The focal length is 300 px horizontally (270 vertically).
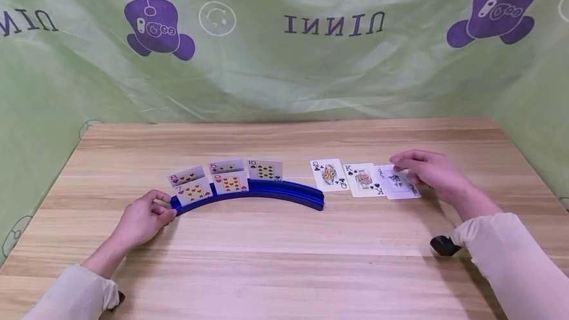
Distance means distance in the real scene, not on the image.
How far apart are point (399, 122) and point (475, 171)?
186 mm

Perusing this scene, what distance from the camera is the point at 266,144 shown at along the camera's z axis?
0.710 metres

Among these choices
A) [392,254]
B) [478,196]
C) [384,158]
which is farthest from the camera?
[384,158]

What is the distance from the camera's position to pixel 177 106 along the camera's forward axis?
69.8 cm

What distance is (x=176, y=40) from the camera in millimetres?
538

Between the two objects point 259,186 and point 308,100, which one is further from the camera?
point 308,100

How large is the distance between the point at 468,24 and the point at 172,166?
26.27 inches

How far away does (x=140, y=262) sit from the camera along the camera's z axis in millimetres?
524

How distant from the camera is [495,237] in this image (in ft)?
1.509

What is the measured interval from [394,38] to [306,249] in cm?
46.3

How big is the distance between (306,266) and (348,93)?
409 millimetres

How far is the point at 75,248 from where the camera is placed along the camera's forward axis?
53.0cm

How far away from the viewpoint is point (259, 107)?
0.694 meters

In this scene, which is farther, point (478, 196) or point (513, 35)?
point (513, 35)

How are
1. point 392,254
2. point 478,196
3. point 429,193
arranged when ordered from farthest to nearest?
1. point 429,193
2. point 392,254
3. point 478,196

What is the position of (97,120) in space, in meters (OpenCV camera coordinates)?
(-0.493, -0.114, 0.724)

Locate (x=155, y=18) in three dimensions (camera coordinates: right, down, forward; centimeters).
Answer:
(-23.5, -28.8, 50.0)

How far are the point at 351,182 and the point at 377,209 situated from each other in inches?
2.85

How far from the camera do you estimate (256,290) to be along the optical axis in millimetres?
501

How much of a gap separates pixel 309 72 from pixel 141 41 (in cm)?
35.0

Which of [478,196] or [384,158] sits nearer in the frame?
[478,196]

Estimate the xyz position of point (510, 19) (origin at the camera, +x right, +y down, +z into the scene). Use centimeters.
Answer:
(40.3, -28.1, 57.5)

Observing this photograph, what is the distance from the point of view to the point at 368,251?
55.3 centimetres
